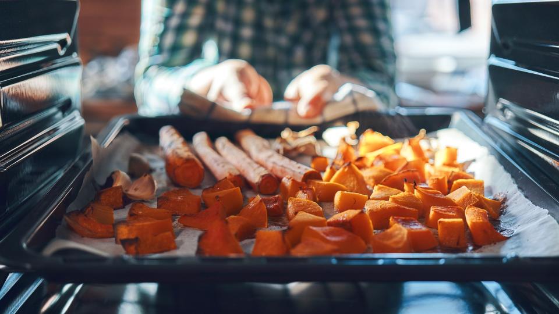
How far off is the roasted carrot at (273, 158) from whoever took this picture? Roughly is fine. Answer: I'd say 85cm.
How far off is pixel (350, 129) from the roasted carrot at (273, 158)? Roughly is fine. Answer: Looks like 16cm.
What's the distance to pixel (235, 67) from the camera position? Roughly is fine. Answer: About 105cm.
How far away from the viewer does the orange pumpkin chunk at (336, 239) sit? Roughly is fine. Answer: The depth is 63cm.
